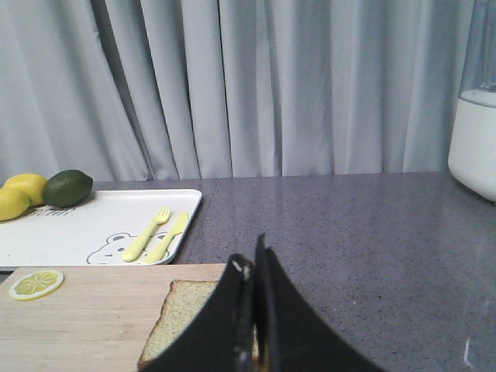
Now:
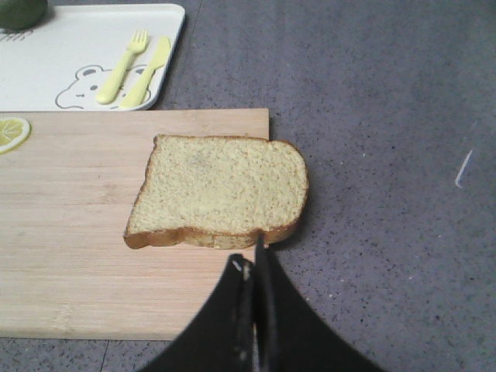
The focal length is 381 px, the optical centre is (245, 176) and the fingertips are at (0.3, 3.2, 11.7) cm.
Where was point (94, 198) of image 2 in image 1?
[112, 335]
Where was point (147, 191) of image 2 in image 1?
[162, 325]
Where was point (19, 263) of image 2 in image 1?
out of view
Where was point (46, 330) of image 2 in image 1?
out of view
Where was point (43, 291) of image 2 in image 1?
out of view
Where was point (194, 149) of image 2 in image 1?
[205, 291]
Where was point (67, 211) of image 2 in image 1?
[86, 346]
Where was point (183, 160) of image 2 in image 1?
[194, 299]
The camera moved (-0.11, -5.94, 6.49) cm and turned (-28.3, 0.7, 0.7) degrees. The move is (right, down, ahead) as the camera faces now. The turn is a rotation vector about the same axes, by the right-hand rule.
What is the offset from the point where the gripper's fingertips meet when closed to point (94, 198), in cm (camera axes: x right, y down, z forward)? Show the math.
Same point in image 1: (112, 335)
Lens distortion: small
Corrected for the turn = (112, 335) rotated by (28.3, -0.7, -0.7) degrees = (117, 140)
Parallax in y = 140 - 198 = -58 px
Pixels from centre = 140 - 176 = -36 px
Depth = (focal length * move down - pixels from centre * move ahead) / parallax = (381 * (-5.94) - (-36) * 6.49) / (-58) = (-2263.14 - (-233.64)) / (-58) = -2029.5 / (-58) = 35.0 cm
Right of the camera = (x - centre x) * depth / focal length = (94 - 245) * 35.0 / 381 = -13.9 cm
Down from the camera = (y - centre y) * depth / focal length = (198 - 176) * 35.0 / 381 = 2.0 cm
From the fingertips = (right, down, depth) - fingertips = (-13.9, 2.0, 35.0) - (0.3, 3.2, 11.7) = (-14.2, -1.2, 23.3) cm
Would closing now pinch that exact spot? no
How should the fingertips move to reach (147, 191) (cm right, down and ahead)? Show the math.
Same point in image 1: (162, 325)
Lens distortion: small
Corrected for the turn = (162, 325) rotated by (28.3, -0.7, -0.7) degrees = (163, 131)
Parallax in y = 131 - 191 = -60 px
Pixels from centre = 131 - 176 = -45 px
Depth = (focal length * move down - pixels from centre * move ahead) / parallax = (381 * (-5.94) - (-45) * 6.49) / (-60) = (-2263.14 - (-292.05)) / (-60) = -1971.09 / (-60) = 32.9 cm
Right of the camera = (x - centre x) * depth / focal length = (147 - 245) * 32.9 / 381 = -8.5 cm
Down from the camera = (y - centre y) * depth / focal length = (191 - 176) * 32.9 / 381 = 1.3 cm
From the fingertips = (right, down, depth) - fingertips = (-8.5, 1.3, 32.9) - (0.3, 3.2, 11.7) = (-8.8, -1.9, 21.2) cm
Would closing now pinch that exact spot? no
